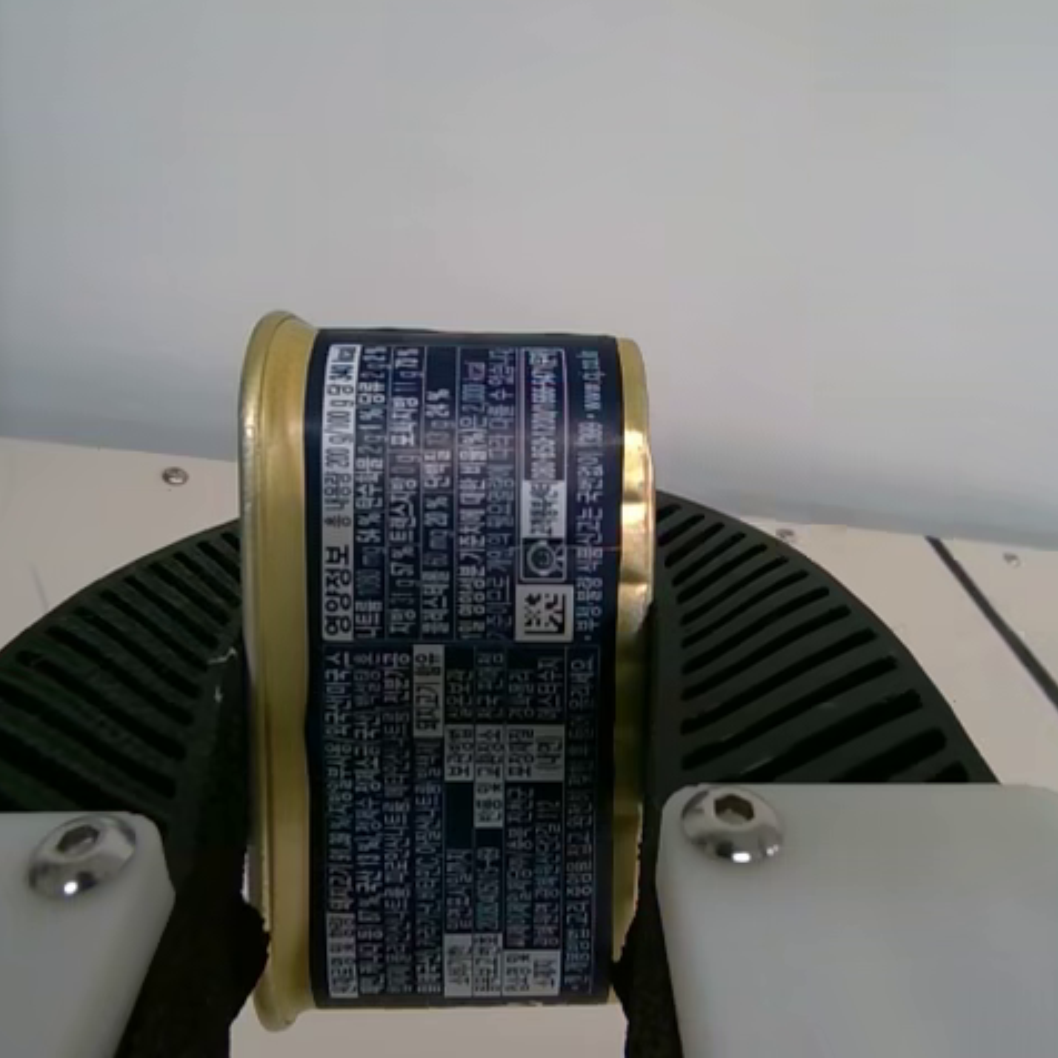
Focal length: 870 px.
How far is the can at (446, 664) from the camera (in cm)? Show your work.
Real size ≈ 8.2 cm
Edge pixels: (446, 334), (446, 1003)
Size in the image = 1003 − 334 = 669 px
Depth = focal length × real size / size in the image = 870 × 8.2 / 669 = 10.7 cm
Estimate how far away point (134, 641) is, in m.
0.096
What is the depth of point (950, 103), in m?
0.516
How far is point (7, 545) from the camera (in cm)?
42.8
